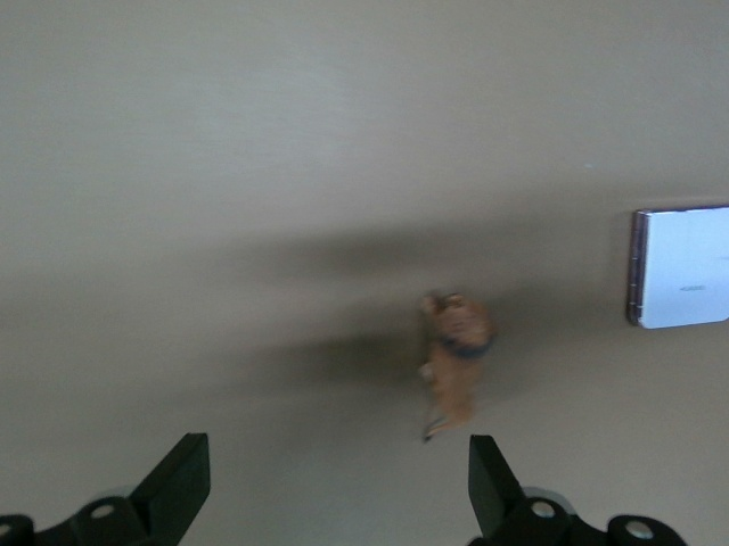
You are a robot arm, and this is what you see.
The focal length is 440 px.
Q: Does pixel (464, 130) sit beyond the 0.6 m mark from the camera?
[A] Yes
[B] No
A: B
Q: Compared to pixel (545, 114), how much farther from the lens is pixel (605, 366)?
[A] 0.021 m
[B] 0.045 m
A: B
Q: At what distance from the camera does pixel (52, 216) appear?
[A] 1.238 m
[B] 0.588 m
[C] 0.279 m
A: C
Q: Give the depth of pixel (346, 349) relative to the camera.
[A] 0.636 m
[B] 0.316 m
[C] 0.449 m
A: B
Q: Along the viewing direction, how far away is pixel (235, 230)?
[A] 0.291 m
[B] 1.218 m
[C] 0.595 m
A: A
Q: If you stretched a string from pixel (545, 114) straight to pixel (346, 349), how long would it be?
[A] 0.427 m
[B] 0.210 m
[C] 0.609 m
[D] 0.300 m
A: B
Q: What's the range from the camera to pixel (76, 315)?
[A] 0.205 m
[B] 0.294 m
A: B
